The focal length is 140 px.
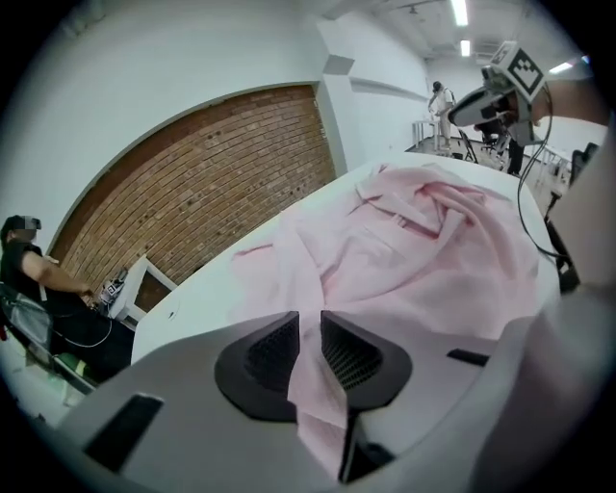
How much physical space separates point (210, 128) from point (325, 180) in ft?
4.216

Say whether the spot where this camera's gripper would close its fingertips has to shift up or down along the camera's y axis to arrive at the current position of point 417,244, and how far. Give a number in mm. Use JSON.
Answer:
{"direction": "up", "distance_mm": 52}

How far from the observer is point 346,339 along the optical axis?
0.072m

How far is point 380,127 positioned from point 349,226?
9.171 feet

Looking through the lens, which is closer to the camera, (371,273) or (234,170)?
(371,273)

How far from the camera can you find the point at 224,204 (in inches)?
43.04

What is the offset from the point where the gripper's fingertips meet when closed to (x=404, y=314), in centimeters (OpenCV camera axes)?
(9.1, 1.9, 1.4)

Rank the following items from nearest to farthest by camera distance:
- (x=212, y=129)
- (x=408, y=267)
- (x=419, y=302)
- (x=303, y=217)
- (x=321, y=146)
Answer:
1. (x=419, y=302)
2. (x=408, y=267)
3. (x=303, y=217)
4. (x=212, y=129)
5. (x=321, y=146)

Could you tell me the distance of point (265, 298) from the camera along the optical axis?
0.200 meters

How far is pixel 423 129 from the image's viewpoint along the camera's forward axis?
291.9 cm

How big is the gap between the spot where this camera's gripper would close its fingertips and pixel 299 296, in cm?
7.7

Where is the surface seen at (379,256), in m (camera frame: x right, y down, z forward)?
(0.100, 0.019, 0.190)

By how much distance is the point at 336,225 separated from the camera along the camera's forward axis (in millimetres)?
273

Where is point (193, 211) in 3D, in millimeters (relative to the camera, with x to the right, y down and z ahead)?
(-887, -249, 954)

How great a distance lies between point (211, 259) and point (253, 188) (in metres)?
0.746

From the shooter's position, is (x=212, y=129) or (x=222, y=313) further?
(x=212, y=129)

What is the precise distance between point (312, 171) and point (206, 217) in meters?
1.144

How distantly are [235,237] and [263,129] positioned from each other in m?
0.988

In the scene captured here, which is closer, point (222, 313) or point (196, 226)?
point (222, 313)

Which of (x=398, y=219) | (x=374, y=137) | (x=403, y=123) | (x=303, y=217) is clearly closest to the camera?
(x=398, y=219)

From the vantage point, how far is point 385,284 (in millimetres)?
158

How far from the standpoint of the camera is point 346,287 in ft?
0.564

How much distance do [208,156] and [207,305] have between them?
3.775ft

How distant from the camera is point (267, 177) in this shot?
123.0 cm

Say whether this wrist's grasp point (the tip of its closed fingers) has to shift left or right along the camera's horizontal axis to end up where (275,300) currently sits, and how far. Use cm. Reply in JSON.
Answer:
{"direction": "left", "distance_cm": 5.2}

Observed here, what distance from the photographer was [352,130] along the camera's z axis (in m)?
1.349

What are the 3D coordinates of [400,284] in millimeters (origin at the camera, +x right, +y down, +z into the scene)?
(109, 49, 150)
